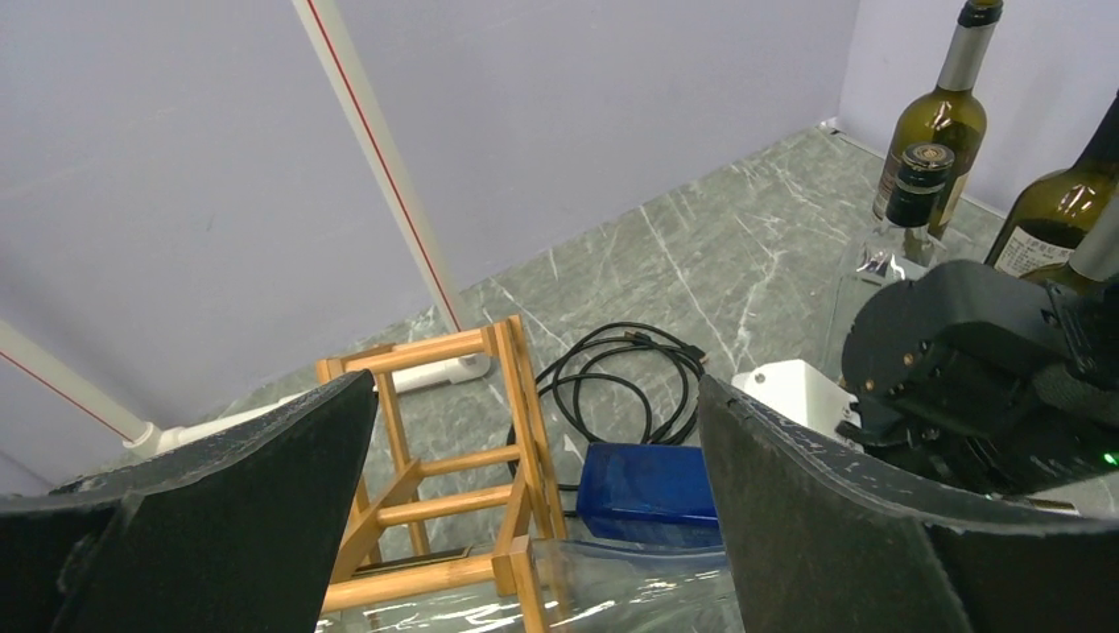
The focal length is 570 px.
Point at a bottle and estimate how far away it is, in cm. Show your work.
Location: (942, 119)
Edges: (915, 100), (986, 127)
Span in pixels = sqrt((986 - 915)^2 + (127 - 100)^2) = 76 px
Actual span: about 6.7 cm
Distance = focal length * actual span / span in pixels = 570 * 6.7 / 76 = 50.2 cm
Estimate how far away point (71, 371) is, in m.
0.540
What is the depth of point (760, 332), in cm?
63.5
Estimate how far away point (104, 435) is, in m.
0.647
